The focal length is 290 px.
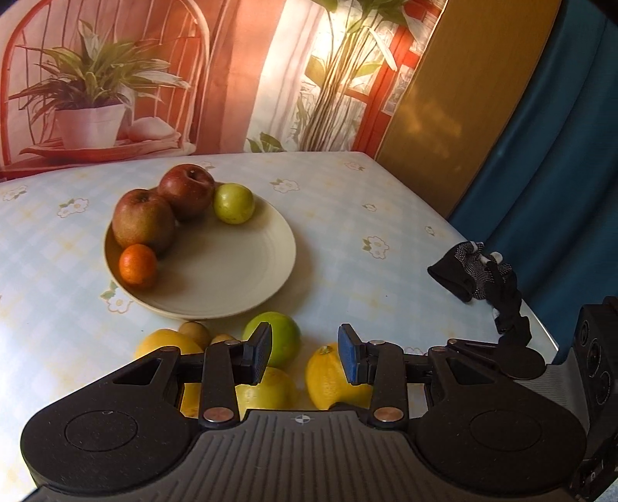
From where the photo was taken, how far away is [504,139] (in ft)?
2.035

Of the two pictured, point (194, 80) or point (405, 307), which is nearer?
point (405, 307)

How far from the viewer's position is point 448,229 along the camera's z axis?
487mm

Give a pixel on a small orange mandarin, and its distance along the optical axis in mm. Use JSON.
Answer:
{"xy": [137, 267], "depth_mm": 207}

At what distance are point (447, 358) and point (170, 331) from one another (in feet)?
0.536

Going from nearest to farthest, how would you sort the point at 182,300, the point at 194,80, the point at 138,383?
the point at 138,383
the point at 182,300
the point at 194,80

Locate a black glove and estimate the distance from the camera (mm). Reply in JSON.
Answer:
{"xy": [474, 274], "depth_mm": 366}

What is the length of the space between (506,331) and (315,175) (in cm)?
38.9

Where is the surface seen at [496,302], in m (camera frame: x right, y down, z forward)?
(0.279, 0.060, 0.347)

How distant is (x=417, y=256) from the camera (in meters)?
0.392

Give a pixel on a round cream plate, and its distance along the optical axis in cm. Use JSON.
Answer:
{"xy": [240, 270], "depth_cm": 27.9}

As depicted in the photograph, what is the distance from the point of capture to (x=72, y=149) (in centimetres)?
37.5

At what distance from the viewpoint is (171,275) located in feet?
0.820

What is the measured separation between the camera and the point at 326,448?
0.166 feet

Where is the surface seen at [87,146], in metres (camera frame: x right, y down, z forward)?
(-0.393, -0.210, 0.388)

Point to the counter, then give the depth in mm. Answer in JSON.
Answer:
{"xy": [386, 247], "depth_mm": 383}

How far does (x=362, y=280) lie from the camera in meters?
0.327

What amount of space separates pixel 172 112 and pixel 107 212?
262mm

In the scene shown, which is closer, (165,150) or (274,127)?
(165,150)

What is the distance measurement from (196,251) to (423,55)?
2.324 ft

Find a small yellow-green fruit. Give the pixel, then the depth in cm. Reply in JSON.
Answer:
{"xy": [234, 203], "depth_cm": 29.8}

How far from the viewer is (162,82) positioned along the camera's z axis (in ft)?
1.260
